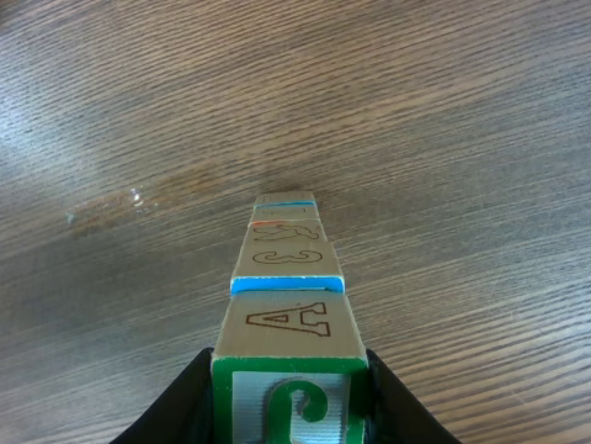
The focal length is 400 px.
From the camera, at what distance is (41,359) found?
0.243m

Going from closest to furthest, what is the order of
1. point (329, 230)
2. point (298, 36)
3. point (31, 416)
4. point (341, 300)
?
point (341, 300)
point (298, 36)
point (329, 230)
point (31, 416)

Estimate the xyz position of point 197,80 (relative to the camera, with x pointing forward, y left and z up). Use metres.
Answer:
(0.204, 0.050, 0.073)

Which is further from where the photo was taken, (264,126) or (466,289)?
(466,289)

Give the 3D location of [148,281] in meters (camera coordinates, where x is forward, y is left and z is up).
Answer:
(0.232, 0.086, -0.035)

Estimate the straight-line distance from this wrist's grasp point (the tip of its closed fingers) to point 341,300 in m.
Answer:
0.020

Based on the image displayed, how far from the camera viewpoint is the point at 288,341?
80 mm

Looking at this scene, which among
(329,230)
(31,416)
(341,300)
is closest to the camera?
(341,300)

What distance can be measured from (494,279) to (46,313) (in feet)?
0.875

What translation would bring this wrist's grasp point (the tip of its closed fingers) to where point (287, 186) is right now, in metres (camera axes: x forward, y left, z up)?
(0.124, 0.003, 0.054)

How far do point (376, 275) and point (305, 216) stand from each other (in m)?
0.087

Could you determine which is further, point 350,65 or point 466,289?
point 466,289

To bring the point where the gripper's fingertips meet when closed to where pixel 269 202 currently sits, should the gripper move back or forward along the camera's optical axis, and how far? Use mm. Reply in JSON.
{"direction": "forward", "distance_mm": 99}

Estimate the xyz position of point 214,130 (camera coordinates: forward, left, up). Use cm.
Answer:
(21.1, 4.3, 4.9)

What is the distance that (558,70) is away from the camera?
206 millimetres

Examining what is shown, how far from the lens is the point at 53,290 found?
23.2cm

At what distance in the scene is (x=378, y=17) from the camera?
0.198m

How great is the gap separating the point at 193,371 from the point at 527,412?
265mm

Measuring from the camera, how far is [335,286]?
104mm

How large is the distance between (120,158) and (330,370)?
7.19 inches

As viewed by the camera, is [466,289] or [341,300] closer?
[341,300]

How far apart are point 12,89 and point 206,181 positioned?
0.362 ft

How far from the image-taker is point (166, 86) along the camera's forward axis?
8.07 inches

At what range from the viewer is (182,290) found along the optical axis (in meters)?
0.233

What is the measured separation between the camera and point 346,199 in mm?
221

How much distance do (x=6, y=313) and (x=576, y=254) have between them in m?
0.338

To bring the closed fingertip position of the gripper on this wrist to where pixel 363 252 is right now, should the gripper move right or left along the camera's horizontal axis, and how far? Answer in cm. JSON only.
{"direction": "right", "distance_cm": 4.1}
